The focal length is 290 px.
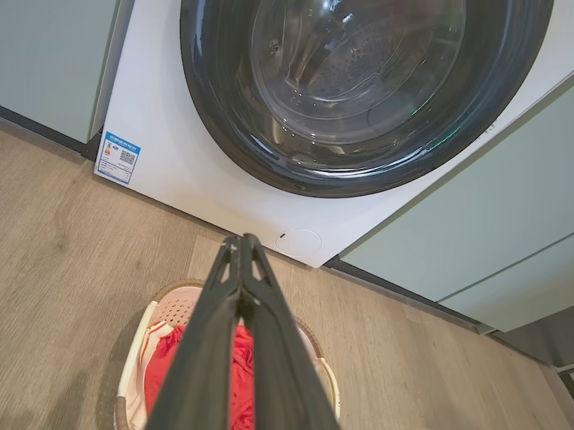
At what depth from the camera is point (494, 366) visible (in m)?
1.139

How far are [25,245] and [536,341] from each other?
1783 mm

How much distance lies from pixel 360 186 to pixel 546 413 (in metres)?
1.297

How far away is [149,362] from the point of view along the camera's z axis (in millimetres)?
406

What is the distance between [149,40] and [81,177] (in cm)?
35.6

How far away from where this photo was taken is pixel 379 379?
758mm

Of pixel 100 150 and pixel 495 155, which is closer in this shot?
pixel 100 150

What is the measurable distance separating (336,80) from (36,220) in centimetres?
58.9

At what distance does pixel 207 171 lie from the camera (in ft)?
1.882

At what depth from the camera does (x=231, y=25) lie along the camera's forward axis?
0.386 meters

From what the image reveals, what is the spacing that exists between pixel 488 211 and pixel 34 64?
3.099ft

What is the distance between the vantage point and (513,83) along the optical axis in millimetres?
439

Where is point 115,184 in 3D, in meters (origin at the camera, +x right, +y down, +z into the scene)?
(-0.392, -0.069, 0.625)

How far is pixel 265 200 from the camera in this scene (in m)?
0.631

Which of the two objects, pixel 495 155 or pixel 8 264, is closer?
pixel 8 264

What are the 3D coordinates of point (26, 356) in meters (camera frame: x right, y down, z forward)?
(-0.370, 0.205, 0.368)

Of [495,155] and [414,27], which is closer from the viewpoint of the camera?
[414,27]

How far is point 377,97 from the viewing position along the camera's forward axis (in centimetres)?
49.5

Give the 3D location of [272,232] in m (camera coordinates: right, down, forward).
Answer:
(-0.036, 0.043, 0.710)

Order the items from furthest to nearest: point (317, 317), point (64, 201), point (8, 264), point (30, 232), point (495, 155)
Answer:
point (317, 317) → point (495, 155) → point (64, 201) → point (30, 232) → point (8, 264)

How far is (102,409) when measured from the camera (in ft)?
1.276

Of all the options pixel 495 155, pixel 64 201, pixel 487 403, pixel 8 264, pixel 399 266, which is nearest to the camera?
pixel 8 264

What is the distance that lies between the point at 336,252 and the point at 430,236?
225mm
